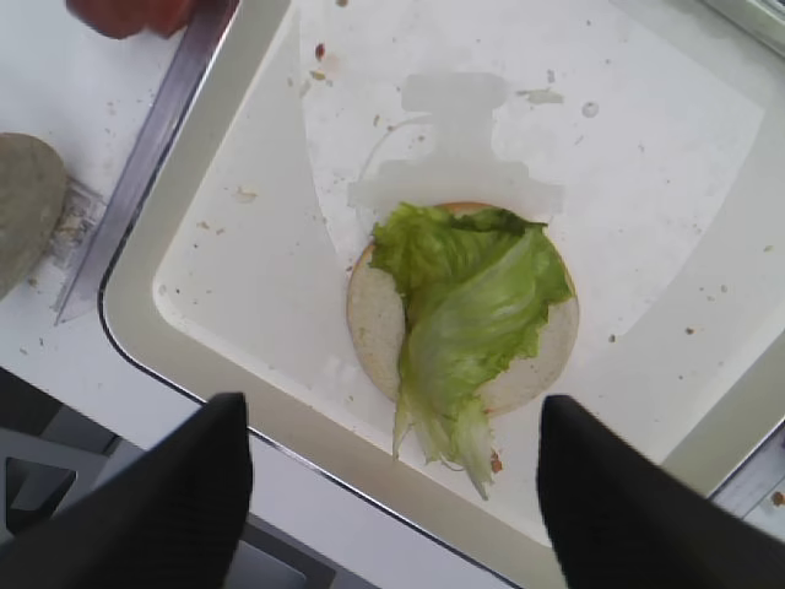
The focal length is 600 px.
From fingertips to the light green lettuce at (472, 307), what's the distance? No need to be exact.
~10 centimeters
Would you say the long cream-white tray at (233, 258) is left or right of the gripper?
left
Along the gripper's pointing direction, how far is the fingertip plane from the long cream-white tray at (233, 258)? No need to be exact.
~14 centimeters
